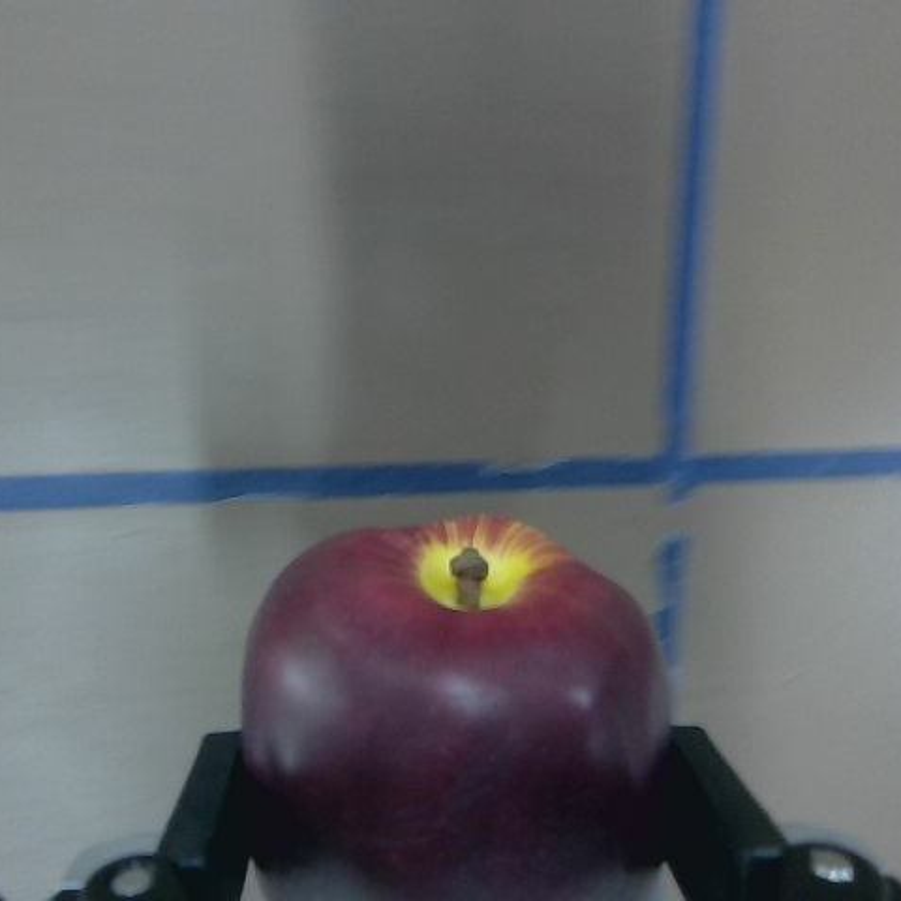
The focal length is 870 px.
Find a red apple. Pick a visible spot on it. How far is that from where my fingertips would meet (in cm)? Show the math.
Where the fingertips would meet: pixel (449, 766), depth ≈ 16.0 cm
Red apple: pixel (458, 695), depth ≈ 13.8 cm
Forward = object depth − fingertip depth = 13.8 − 16.0 = -2.2 cm
Right of the fingertips ≈ 0.0 cm
Down from the fingertips ≈ -1.9 cm
Distance = √(forward² + right² + down²) = √((-2.2)² + 0.0² + (-1.9)²) = 2.9 cm
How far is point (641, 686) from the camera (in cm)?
14.9
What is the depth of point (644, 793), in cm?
14.4
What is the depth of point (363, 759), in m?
0.137
